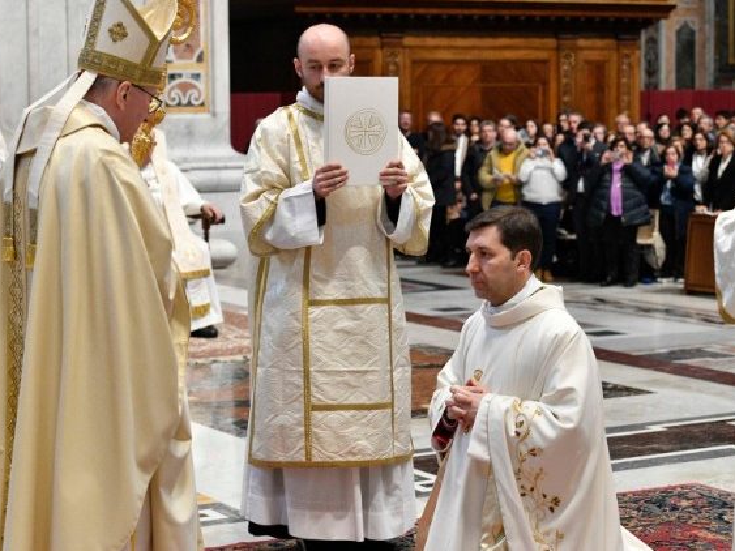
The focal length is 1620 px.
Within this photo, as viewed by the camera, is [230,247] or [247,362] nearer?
[247,362]

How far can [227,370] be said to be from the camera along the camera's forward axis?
967 centimetres

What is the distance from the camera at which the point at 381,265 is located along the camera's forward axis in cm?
546

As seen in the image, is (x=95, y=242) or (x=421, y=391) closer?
(x=95, y=242)

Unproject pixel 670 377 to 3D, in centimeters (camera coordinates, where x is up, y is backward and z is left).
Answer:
(-60, -940, -177)

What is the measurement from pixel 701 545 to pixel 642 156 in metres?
9.80

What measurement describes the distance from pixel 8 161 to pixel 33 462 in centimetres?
75

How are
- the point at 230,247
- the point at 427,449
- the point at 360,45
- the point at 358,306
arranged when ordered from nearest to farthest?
1. the point at 358,306
2. the point at 427,449
3. the point at 230,247
4. the point at 360,45

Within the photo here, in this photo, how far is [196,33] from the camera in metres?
14.5

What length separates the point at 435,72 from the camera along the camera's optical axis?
21906 millimetres

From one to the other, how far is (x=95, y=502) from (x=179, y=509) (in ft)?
0.86

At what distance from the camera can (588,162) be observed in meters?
15.4

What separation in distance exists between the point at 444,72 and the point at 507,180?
6.84 m

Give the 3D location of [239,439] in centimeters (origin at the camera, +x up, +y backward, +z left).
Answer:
(-77, -761, 60)

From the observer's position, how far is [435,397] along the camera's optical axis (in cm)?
433

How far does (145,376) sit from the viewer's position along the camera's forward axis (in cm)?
387

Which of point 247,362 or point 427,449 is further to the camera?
point 247,362

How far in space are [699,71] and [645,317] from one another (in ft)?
52.2

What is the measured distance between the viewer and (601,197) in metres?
14.6

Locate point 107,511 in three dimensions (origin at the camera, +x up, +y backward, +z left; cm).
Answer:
(-55, -381, 61)

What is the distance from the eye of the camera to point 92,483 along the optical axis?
3816 mm

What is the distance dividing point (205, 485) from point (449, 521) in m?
2.57

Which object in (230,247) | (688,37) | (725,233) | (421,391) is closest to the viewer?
(725,233)
